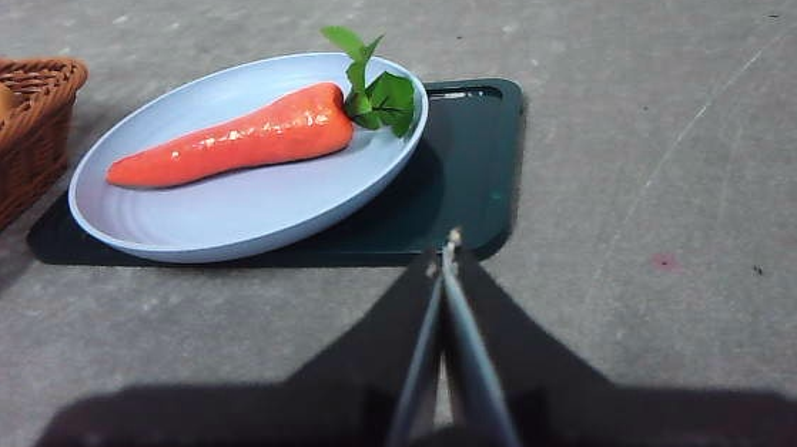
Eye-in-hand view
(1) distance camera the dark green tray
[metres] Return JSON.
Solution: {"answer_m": 0.356}
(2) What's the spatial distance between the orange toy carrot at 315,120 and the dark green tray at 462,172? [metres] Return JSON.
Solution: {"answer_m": 0.088}
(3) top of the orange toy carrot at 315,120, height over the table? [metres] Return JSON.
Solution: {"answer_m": 0.045}
